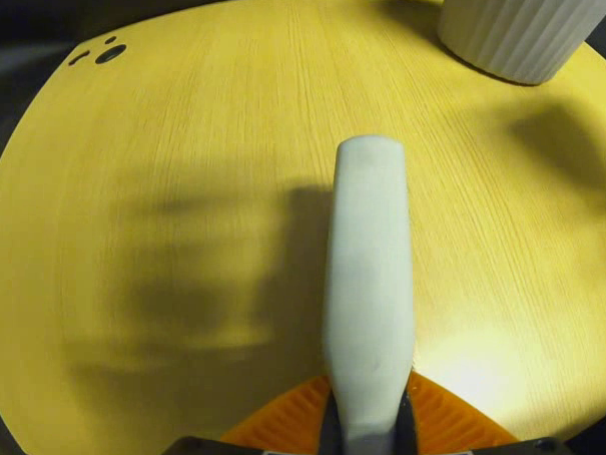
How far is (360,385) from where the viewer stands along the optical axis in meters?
0.10

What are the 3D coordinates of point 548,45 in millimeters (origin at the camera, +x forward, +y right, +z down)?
(229, 267, -246)

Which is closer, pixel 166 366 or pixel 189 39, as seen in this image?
pixel 166 366

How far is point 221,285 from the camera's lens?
220mm

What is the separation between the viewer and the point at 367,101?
11.36 inches

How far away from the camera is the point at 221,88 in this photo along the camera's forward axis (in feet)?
1.01

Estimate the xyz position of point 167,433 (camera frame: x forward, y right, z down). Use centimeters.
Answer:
(17.4, -11.0, 16.7)

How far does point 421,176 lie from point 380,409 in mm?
209

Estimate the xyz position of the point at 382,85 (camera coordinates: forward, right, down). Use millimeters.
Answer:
(299, 77, -170)

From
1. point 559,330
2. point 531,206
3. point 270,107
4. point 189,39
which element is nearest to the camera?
point 559,330

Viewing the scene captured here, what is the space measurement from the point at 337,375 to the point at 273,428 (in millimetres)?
33

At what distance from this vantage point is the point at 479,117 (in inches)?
10.97

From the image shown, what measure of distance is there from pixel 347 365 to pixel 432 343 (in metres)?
0.12

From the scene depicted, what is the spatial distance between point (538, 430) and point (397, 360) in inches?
7.78

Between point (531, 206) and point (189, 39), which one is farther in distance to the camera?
point (189, 39)

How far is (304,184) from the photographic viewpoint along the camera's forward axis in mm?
251

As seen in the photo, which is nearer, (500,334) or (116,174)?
(500,334)

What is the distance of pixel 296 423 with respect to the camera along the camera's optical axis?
0.10 meters

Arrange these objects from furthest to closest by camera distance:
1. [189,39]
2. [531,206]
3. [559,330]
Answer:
[189,39] > [531,206] > [559,330]

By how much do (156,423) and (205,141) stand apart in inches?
10.52

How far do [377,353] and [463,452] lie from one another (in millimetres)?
51

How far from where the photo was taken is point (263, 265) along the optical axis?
22.5cm

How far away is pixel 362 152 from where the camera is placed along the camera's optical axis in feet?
0.48
